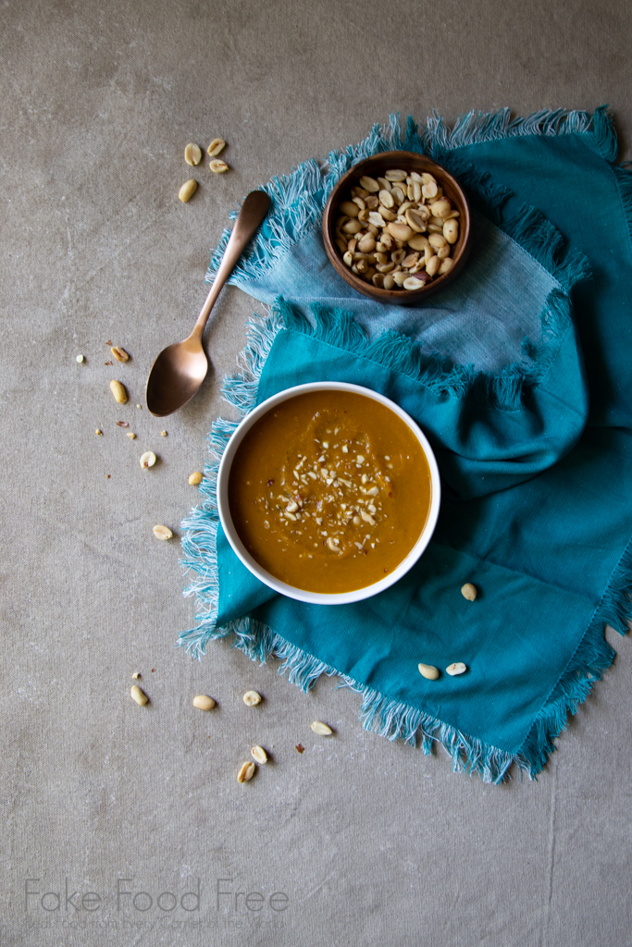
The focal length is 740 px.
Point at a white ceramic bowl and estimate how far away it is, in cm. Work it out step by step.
Position in the image: (243, 550)
Edges: (245, 418), (399, 579)
Apparent size = √((399 - 245)² + (579 - 418)²) = 223 px
Real size ≈ 14.6 cm
Depth = focal length · real size / apparent size = 740 · 14.6 / 223 = 48.4 cm
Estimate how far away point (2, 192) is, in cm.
53.5
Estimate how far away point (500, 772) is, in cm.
53.0
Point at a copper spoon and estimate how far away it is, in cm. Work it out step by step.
Position in the image: (191, 351)
Edges: (156, 416), (263, 190)
Apparent size = √((263 - 156)² + (416 - 190)²) = 250 px
Real size ≈ 17.8 cm
Depth = focal length · real size / apparent size = 740 · 17.8 / 250 = 52.7 cm
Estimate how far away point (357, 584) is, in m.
0.489
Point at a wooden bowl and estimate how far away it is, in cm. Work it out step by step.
Position in the image: (379, 170)
Edges: (389, 152), (407, 305)
Apparent size = √((407 - 389)² + (305 - 152)²) = 154 px
Real size ≈ 10.4 cm
Depth = focal length · real size / apparent size = 740 · 10.4 / 154 = 50.0 cm
